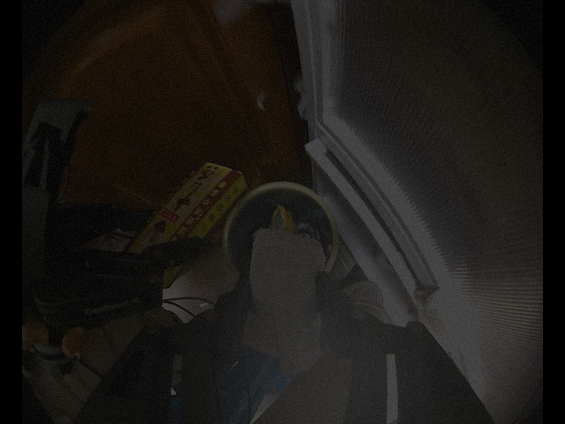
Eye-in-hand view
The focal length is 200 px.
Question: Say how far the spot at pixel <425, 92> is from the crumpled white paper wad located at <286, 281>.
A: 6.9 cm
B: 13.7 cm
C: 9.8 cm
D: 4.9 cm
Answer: B

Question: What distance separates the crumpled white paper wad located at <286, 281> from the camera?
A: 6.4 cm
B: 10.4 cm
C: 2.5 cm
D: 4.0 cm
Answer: B

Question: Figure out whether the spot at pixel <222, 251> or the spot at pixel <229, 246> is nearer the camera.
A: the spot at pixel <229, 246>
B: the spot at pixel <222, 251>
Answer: A

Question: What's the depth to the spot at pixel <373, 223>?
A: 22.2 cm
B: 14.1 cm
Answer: A

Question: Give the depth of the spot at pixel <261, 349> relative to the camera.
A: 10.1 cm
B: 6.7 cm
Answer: A

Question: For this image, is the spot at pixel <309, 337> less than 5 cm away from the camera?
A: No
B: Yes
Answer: A

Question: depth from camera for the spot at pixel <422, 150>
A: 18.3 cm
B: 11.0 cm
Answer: B

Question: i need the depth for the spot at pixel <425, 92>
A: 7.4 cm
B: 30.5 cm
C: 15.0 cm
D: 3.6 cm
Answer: A

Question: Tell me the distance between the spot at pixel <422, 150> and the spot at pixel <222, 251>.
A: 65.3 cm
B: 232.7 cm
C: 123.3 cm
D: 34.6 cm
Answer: A

